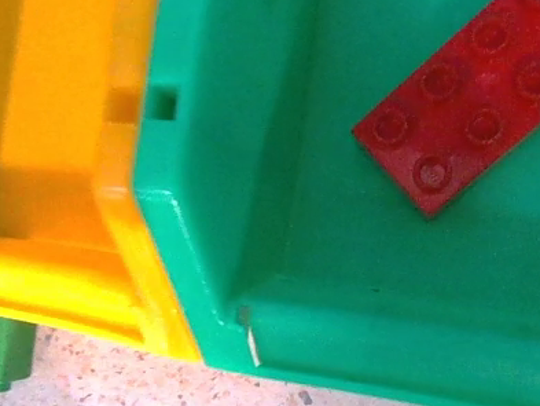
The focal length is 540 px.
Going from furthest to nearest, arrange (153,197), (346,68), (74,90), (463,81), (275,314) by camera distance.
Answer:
(74,90) > (346,68) > (463,81) > (275,314) > (153,197)

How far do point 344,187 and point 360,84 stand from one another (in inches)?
1.26

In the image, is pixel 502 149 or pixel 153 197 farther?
pixel 502 149

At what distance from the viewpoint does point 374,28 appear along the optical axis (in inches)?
6.74

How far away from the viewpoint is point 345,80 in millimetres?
171

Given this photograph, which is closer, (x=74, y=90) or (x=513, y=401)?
(x=513, y=401)

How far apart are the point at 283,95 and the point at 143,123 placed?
5.7 cm

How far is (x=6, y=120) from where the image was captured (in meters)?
0.210

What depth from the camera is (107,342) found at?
0.621 ft

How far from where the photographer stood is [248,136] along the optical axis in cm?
12.8

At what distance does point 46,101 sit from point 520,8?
16.2cm

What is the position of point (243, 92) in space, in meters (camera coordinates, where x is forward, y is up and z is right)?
(0.123, 0.024, -0.006)

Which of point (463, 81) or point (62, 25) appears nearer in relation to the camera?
point (463, 81)

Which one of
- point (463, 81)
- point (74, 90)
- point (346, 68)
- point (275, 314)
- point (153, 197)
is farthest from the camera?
point (74, 90)

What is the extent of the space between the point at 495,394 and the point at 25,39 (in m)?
0.204

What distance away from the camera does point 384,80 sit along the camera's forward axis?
6.61 inches

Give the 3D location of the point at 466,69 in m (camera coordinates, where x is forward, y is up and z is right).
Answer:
(0.143, 0.034, 0.050)

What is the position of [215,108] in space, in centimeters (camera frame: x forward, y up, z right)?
(11.0, 1.9, -1.1)

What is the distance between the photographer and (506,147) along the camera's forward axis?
13.7 centimetres

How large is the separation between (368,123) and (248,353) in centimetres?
6.8

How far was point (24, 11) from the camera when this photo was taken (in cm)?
21.5

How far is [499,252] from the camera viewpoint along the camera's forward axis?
151 mm

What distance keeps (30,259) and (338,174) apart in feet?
0.309
